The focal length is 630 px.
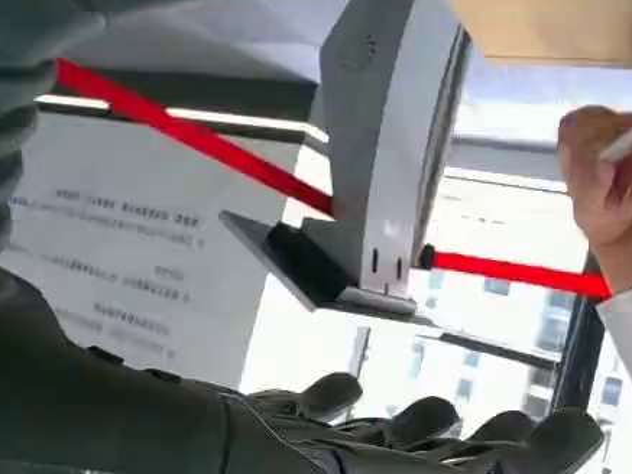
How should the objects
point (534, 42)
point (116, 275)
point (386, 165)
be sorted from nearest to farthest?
point (534, 42) < point (386, 165) < point (116, 275)

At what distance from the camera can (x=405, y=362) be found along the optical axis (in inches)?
145.71

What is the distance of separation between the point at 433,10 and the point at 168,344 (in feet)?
7.51

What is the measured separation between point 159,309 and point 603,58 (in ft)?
9.70

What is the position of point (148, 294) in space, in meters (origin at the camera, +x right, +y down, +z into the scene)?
(-0.816, 0.291, 3.310)

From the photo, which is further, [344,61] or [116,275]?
[116,275]

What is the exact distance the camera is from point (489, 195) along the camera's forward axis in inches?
146.94

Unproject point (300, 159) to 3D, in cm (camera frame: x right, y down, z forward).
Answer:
(-6.1, -36.8, 307.7)

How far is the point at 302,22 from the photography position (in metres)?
2.54

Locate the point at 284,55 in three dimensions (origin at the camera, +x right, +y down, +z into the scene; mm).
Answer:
(-128, -819, 2944)

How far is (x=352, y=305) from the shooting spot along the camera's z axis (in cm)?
119.8

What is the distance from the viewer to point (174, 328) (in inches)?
124.84

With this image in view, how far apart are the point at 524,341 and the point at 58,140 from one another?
9.526ft

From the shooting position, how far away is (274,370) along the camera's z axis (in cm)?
303.7

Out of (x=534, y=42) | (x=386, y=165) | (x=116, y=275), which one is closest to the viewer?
(x=534, y=42)

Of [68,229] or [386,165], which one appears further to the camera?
[68,229]

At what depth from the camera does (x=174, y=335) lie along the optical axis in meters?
3.16

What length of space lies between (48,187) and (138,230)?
803mm

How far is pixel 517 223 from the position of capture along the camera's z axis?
362.7 centimetres

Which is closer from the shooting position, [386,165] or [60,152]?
[386,165]

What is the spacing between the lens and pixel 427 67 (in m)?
1.37

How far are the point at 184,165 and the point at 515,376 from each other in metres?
2.09

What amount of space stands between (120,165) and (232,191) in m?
0.80
